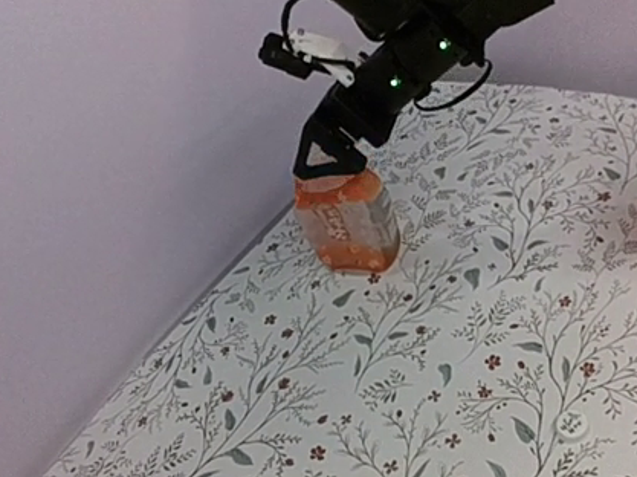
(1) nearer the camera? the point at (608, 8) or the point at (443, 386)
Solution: point at (443, 386)
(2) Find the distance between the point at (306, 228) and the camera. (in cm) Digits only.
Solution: 63.8
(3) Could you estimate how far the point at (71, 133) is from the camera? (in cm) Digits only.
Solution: 59.4
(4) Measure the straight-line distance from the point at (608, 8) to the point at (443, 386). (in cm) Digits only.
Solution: 66.8
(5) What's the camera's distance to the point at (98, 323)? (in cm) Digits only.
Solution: 66.3
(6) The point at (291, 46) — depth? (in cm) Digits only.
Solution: 44.9
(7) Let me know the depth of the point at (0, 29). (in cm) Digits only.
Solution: 50.1
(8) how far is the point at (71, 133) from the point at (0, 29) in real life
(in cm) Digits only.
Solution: 16.0
